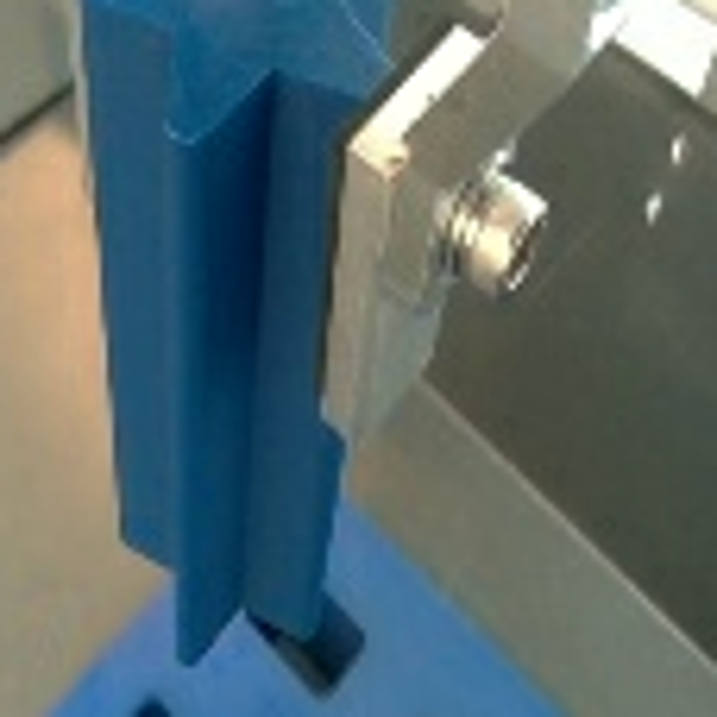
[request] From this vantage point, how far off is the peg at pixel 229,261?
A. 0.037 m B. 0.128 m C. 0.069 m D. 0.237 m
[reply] B.
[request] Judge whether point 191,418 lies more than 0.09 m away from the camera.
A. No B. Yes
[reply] B.
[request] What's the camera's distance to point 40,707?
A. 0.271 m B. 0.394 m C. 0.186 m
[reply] B.
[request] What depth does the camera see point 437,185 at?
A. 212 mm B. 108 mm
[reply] B.
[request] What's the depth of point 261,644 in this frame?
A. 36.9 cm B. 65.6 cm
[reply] A.
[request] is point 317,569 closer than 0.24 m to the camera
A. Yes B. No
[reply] A.
